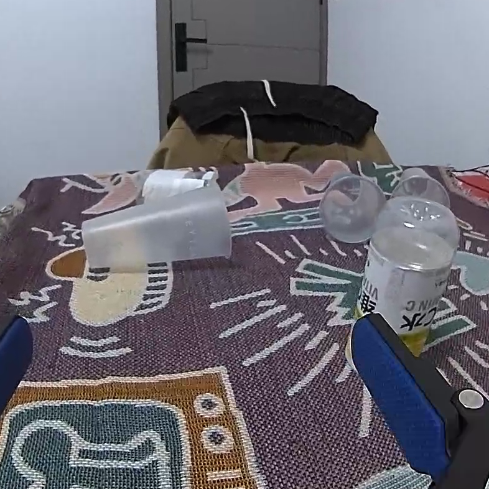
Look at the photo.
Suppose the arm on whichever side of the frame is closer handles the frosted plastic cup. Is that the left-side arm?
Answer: Yes
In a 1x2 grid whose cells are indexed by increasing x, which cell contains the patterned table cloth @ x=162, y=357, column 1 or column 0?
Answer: Column 0
